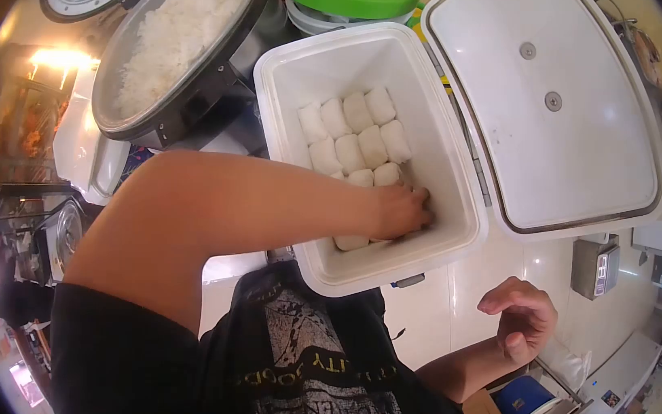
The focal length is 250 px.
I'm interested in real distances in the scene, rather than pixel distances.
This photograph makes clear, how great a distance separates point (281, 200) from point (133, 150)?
0.46 m

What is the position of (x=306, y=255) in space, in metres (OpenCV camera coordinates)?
(-0.027, 0.053, 0.270)

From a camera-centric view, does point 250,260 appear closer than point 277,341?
No

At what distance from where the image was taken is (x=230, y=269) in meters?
0.53

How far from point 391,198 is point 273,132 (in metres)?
0.17

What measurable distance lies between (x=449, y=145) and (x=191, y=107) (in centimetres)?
30.5

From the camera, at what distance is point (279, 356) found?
20.6 cm

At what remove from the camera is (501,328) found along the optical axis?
235mm

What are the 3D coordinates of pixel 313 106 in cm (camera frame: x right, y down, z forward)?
(-3.3, -18.3, 42.7)

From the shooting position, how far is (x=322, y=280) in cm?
26.6

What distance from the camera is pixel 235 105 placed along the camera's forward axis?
267mm

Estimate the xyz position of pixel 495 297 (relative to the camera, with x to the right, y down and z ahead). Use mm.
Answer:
(164, 90, 197)

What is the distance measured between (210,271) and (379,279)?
0.44m

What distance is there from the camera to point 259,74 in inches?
11.12

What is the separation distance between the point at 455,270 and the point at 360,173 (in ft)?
4.17

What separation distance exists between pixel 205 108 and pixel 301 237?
179 mm

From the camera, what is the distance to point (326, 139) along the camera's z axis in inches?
16.96

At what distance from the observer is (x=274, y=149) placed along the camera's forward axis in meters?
0.28

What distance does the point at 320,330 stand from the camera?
22.8 centimetres
